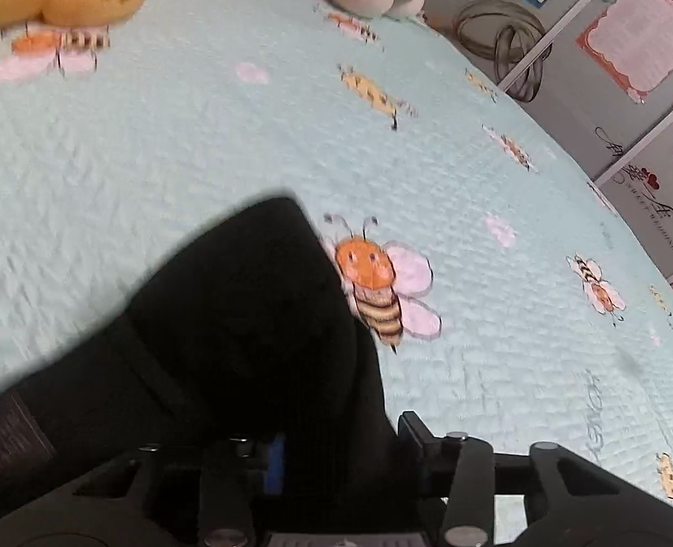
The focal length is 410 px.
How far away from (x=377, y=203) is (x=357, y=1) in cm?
62.8

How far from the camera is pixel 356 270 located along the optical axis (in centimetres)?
30.1

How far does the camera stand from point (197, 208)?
0.861ft

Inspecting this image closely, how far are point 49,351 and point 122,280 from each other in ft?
0.194

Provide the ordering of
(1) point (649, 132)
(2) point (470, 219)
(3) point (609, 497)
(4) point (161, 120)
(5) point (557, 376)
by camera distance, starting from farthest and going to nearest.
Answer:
(1) point (649, 132)
(2) point (470, 219)
(5) point (557, 376)
(4) point (161, 120)
(3) point (609, 497)

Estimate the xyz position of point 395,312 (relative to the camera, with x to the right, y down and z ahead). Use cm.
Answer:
(4.4, 2.8, 29.7)

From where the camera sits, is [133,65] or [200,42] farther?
[200,42]

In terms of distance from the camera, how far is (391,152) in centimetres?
43.7

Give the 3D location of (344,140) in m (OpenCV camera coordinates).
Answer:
(0.008, -0.137, 0.404)

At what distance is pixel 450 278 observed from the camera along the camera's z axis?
35.8cm

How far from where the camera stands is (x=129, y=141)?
266 millimetres

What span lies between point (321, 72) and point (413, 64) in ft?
1.025

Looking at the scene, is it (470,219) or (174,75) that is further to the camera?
(470,219)

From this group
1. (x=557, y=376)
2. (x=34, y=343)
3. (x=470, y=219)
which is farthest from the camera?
(x=470, y=219)

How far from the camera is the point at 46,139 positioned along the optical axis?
9.05 inches

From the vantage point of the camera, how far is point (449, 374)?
29.0 cm

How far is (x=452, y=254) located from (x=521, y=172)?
369mm

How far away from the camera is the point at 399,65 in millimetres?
657

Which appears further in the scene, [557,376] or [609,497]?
[557,376]

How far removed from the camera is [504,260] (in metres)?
0.430

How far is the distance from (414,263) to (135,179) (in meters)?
0.231

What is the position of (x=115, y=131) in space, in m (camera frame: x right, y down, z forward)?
(-0.167, -0.112, 0.265)

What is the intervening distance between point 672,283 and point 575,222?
1.615 m
